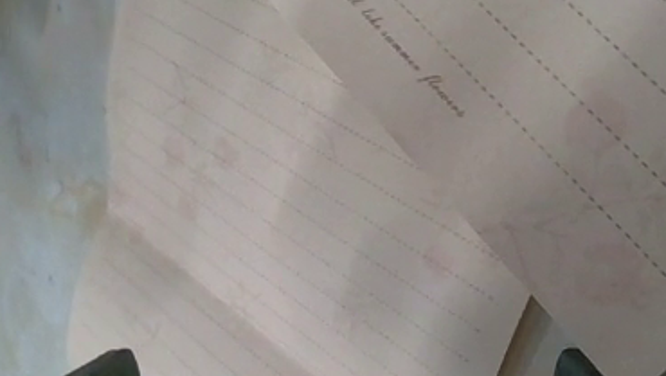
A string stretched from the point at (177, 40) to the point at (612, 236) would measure 14.2 centimetres.
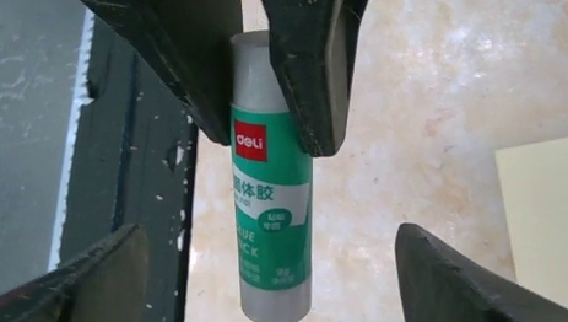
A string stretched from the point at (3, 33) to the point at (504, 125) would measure 47.9 centimetres.
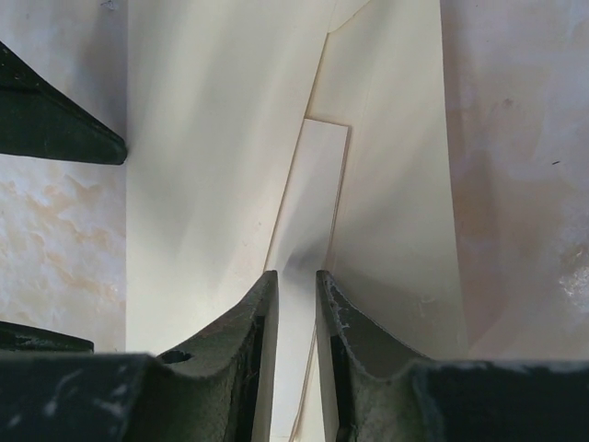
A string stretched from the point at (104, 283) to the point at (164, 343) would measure 4.9 centimetres.
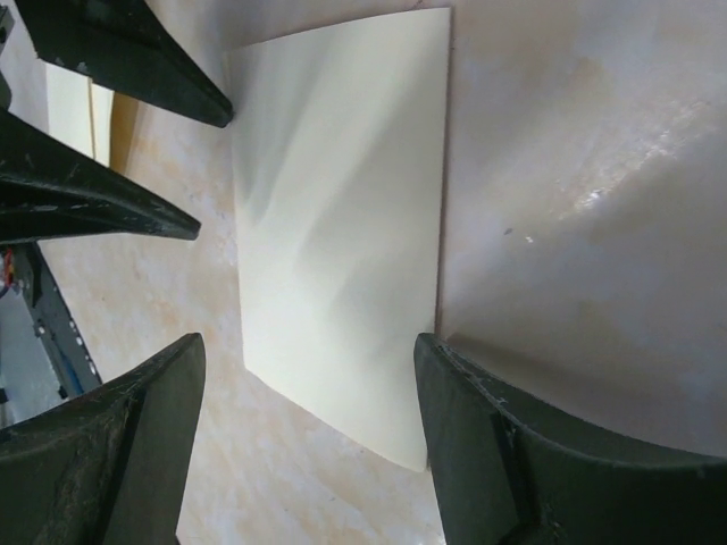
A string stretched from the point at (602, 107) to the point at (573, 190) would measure 1.9 centimetres.
